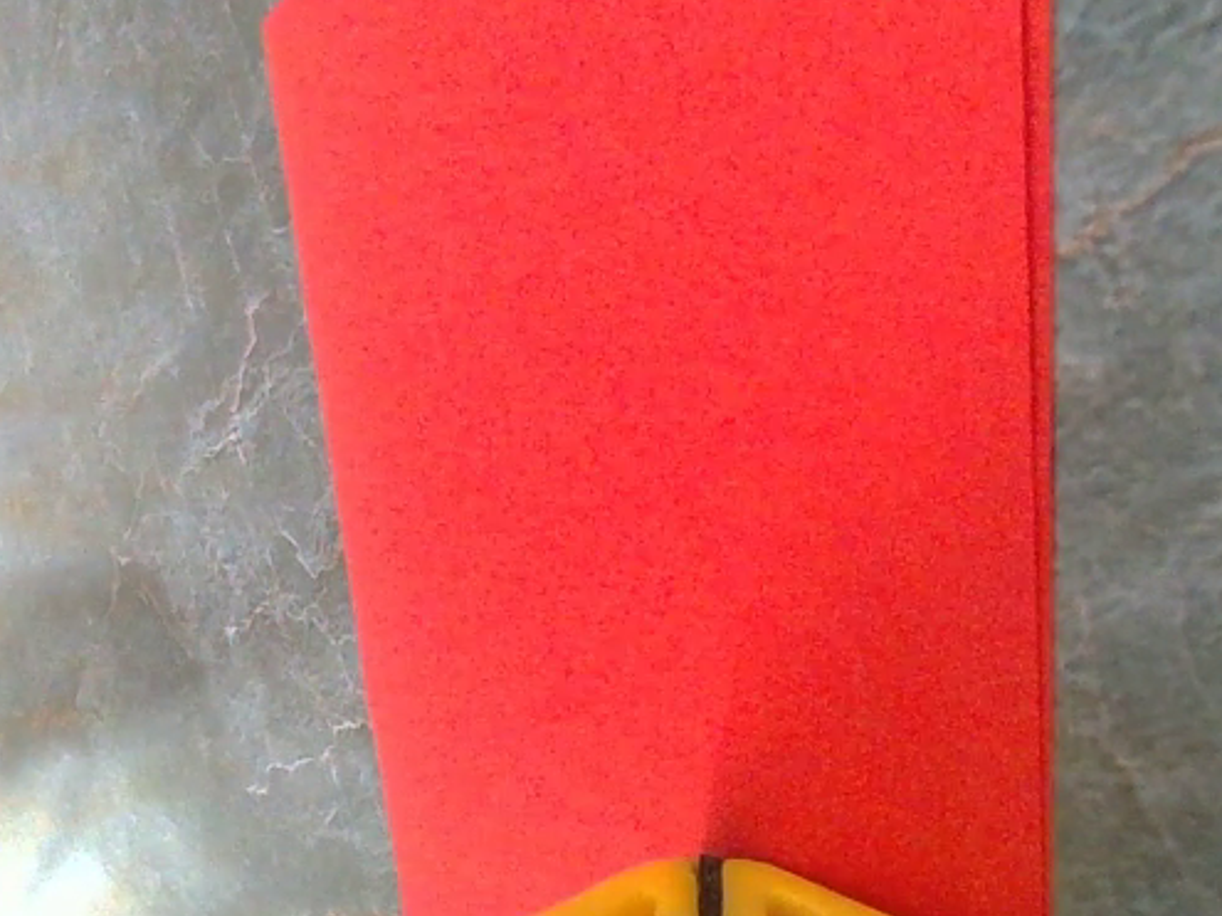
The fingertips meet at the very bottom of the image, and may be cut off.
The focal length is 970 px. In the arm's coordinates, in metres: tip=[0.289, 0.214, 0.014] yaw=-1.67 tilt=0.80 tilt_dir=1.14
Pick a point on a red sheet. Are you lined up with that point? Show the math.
Red sheet: pixel (672, 248)
Going straight down, the gripper lands at: (733, 906)
Offset right in the picture ≈ -0.006 m
Offset up in the picture ≈ 0.062 m
Picture right, in the arm's axes = (cos(yaw), sin(yaw)) = (cos(-1.67), sin(-1.67)) = (-0.099, -0.995)
Picture up, in the arm's axes = (-sin(yaw), cos(yaw)) = (0.995, -0.099)
Move = offset right * picture right + offset up * picture up = -0.006 * (-0.099, -0.995) + 0.062 * (0.995, -0.099) = (0.062, 0.000) m
Goal = tip + move = (0.289, 0.214) + (0.062, 0.000) = (0.351, 0.214) m
Length of the move = sqrt(0.062^2 + 0.000^2) = 0.062 m
Lined up (within 0.02 m)? 0.062 >= 0.02, so no
